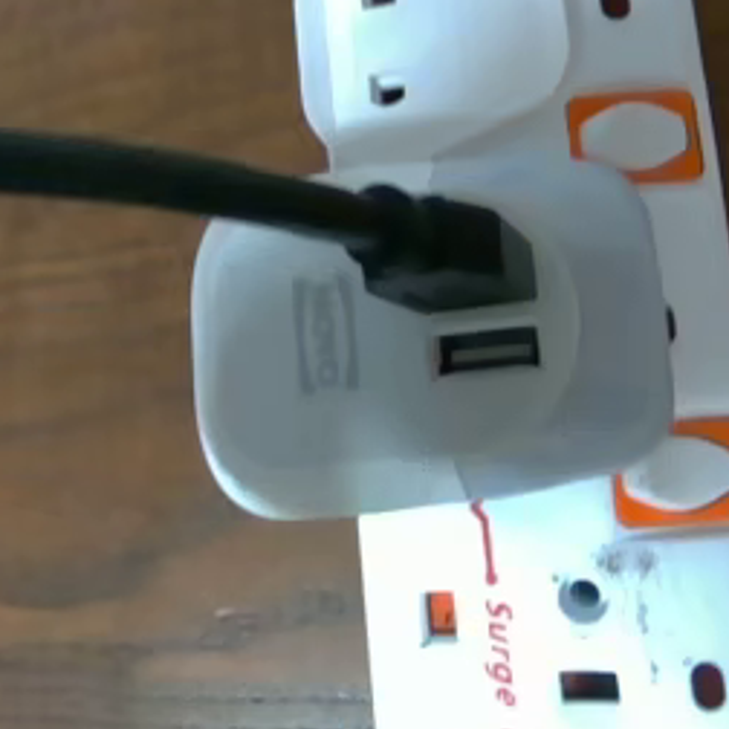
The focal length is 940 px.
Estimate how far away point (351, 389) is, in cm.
12.8
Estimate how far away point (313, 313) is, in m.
0.131
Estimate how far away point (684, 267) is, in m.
0.151
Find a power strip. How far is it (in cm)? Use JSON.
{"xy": [574, 606], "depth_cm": 14.6}
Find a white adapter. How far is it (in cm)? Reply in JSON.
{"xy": [380, 406], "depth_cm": 12.6}
